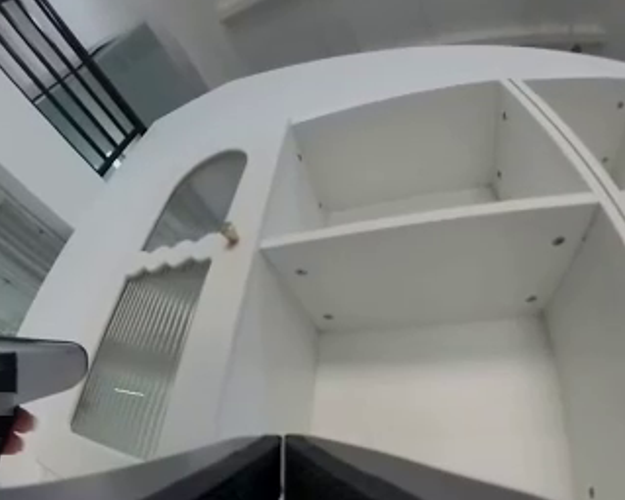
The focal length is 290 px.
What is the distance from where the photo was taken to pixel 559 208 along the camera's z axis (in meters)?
0.261

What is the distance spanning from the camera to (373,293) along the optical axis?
40.6cm

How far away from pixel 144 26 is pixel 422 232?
12.685 ft

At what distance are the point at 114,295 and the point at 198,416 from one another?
280 millimetres

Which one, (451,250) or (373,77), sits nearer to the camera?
(451,250)

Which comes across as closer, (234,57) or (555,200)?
(555,200)

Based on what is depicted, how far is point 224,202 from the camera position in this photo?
1.469ft

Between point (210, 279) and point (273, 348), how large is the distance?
0.374 ft

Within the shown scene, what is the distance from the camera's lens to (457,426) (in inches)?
14.02

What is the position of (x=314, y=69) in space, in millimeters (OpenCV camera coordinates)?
(23, -1007, 1545)

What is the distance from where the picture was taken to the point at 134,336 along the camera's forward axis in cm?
33.4

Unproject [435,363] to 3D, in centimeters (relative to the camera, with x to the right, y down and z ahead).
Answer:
(19.4, 17.2, 42.4)

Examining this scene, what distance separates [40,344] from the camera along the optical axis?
4.03 inches

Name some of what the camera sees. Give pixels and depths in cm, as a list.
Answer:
- open shelves (441, 234): 30.9 cm

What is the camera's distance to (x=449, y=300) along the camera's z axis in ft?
1.327

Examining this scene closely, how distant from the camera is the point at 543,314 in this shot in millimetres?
403

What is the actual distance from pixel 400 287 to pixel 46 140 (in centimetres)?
213.3

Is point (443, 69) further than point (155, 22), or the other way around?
point (155, 22)
